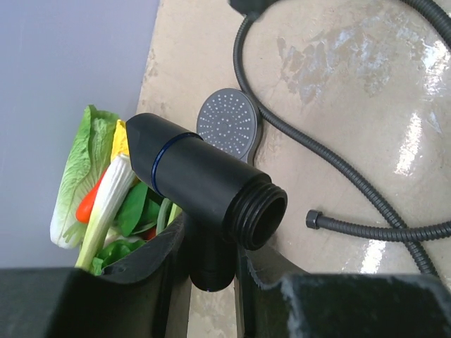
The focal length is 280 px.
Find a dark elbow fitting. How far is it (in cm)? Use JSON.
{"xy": [226, 193], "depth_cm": 7.3}
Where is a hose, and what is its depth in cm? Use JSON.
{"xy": [418, 253], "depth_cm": 26.4}
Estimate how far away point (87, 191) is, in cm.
51.5
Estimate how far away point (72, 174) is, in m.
0.509
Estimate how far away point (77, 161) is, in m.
0.504
